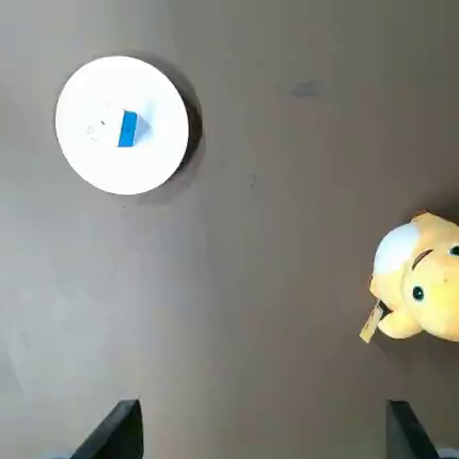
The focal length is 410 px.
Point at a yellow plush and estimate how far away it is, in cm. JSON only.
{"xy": [444, 282], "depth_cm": 40.8}
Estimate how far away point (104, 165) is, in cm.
58.7
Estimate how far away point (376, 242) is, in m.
0.619
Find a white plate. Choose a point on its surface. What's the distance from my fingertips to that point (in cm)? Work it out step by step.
Where the fingertips would meet: pixel (268, 402), depth ≈ 15.6 cm
White plate: pixel (97, 160), depth ≈ 58.6 cm
Forward = object depth - fingertip depth = 58.6 - 15.6 = 43.0 cm
Right of the fingertips ≈ -26.7 cm
Down from the fingertips ≈ -19.3 cm
Straight-line distance = √(forward² + right² + down²) = √(43.0² + (-26.7)² + (-19.3)²) = 54.2 cm
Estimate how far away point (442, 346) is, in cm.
65.0
